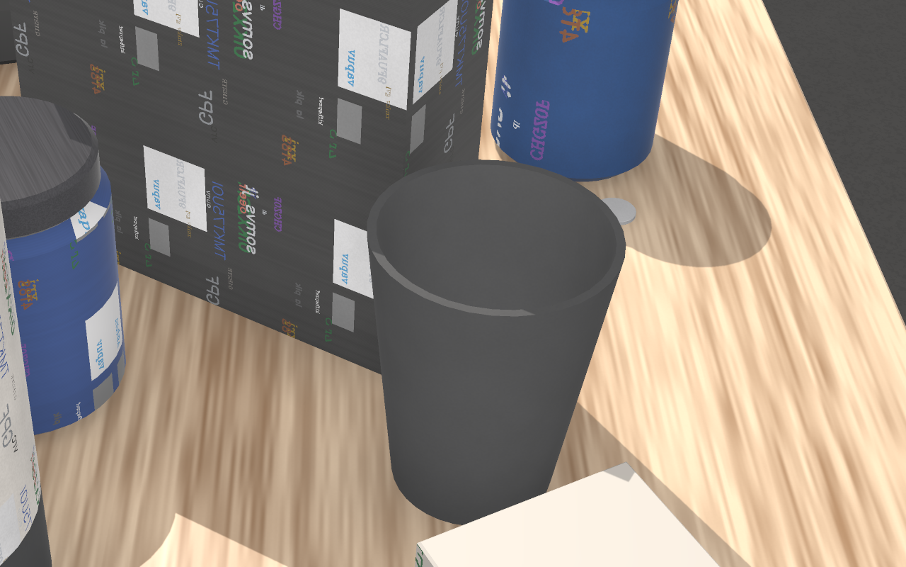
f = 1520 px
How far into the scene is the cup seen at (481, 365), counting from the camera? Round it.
Around 18 inches.

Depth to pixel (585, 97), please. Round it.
Around 26 inches.

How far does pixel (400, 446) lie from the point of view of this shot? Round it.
Around 20 inches.

